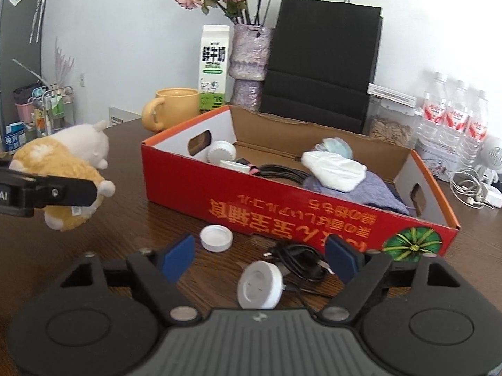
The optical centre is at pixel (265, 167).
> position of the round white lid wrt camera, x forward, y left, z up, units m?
0.358, 0.054, 0.034
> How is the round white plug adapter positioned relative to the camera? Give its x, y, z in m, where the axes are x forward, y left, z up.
0.173, 0.000, -0.077
